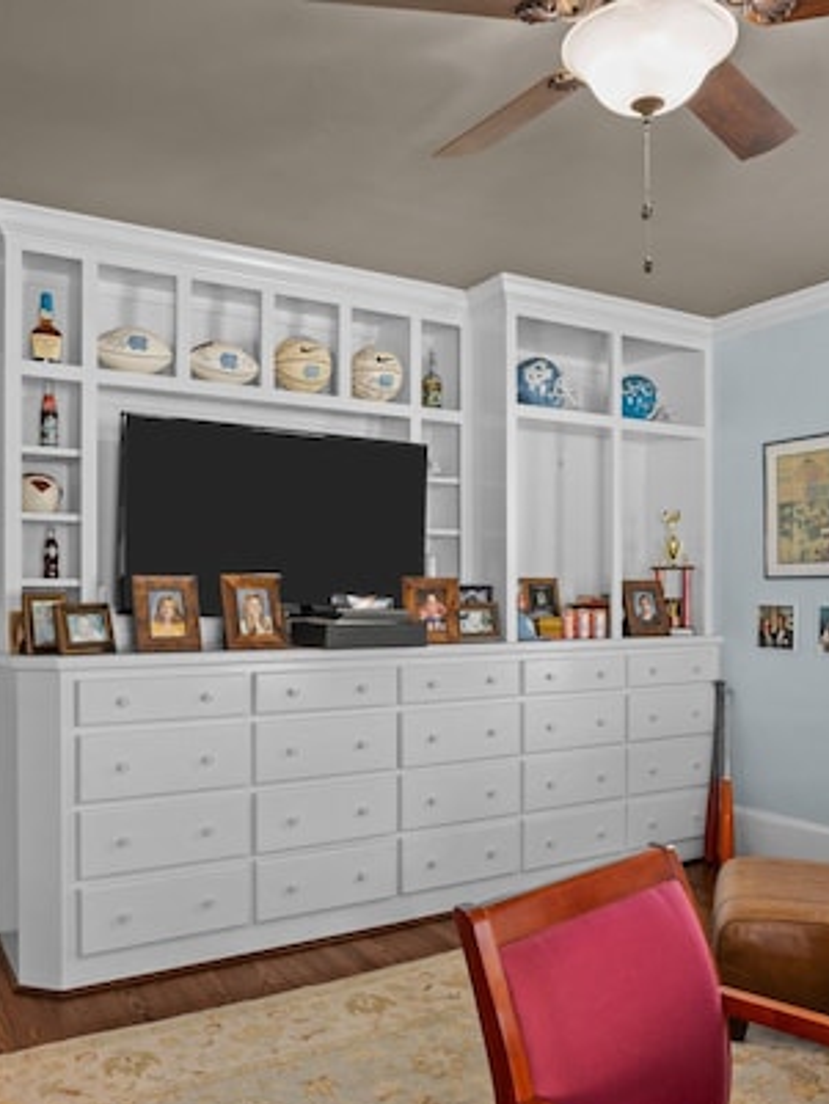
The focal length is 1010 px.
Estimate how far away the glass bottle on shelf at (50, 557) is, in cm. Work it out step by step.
Edges: (50, 528), (50, 580)
Real size ≈ 18.9 cm
Size in the image = 580 − 528 = 52 px
Depth = focal length × real size ÷ size in the image = 1010 × 18.9 ÷ 52 = 367.1 cm
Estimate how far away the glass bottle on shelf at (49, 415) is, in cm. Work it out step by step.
Edges: (49, 390), (49, 447)
Real size ≈ 20.6 cm
Size in the image = 447 − 390 = 57 px
Depth = focal length × real size ÷ size in the image = 1010 × 20.6 ÷ 57 = 365.0 cm
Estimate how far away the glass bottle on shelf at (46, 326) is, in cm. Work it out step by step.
Edges: (46, 290), (46, 362)
Real size ≈ 25.9 cm
Size in the image = 362 − 290 = 72 px
Depth = focal length × real size ÷ size in the image = 1010 × 25.9 ÷ 72 = 363.3 cm
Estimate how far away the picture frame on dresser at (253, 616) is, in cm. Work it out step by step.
Edges: (253, 572), (253, 649)
Real size ≈ 28.7 cm
Size in the image = 649 − 572 = 77 px
Depth = focal length × real size ÷ size in the image = 1010 × 28.7 ÷ 77 = 376.5 cm
